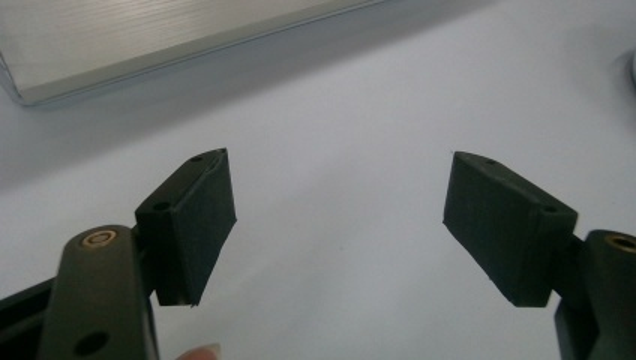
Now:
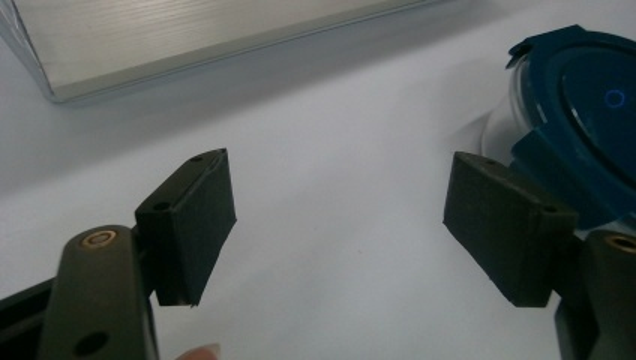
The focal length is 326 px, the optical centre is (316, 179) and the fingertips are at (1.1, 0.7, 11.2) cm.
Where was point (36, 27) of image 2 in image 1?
[3, 29]
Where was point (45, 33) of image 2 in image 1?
[12, 34]
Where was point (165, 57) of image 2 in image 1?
[139, 56]
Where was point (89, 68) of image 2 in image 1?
[58, 69]
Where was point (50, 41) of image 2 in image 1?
[16, 42]
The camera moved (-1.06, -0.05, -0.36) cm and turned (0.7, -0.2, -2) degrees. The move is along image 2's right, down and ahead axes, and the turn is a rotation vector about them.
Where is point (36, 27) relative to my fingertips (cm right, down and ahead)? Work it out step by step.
In image 1: (3, 29)
Lens distortion: small
Corrected for the turn = (3, 29) rotated by (-0.7, 0.2, 2) degrees = (12, 24)
Parallax in x = 12 - 36 = -24 px
Pixels from centre = 12 - 316 = -304 px
Depth = (focal length · move right - pixels from centre · move ahead) / parallax = (326 · (-1.06) - (-304) · (-0.36)) / (-24) = (-345.56 - 109.44) / (-24) = -455 / (-24) = 19.0 cm
Right of the camera ≈ -16.5 cm
Down from the camera ≈ -8.9 cm
Offset = (right, down, depth) - fingertips = (-16.5, -8.9, 19.0) - (1.1, 0.7, 11.2) = (-17.6, -9.6, 7.8) cm
Between the fingers? no
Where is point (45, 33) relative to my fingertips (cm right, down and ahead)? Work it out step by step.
In image 1: (12, 34)
Lens distortion: small
Corrected for the turn = (12, 34) rotated by (-0.7, 0.2, 2) degrees = (21, 29)
Parallax in x = 21 - 45 = -24 px
Pixels from centre = 21 - 316 = -295 px
Depth = (focal length · move right - pixels from centre · move ahead) / parallax = (326 · (-1.06) - (-295) · (-0.36)) / (-24) = (-345.56 - 106.2) / (-24) = -451.76 / (-24) = 18.8 cm
Right of the camera ≈ -15.8 cm
Down from the camera ≈ -8.5 cm
Offset = (right, down, depth) - fingertips = (-15.8, -8.5, 18.8) - (1.1, 0.7, 11.2) = (-16.9, -9.2, 7.6) cm
Between the fingers? no
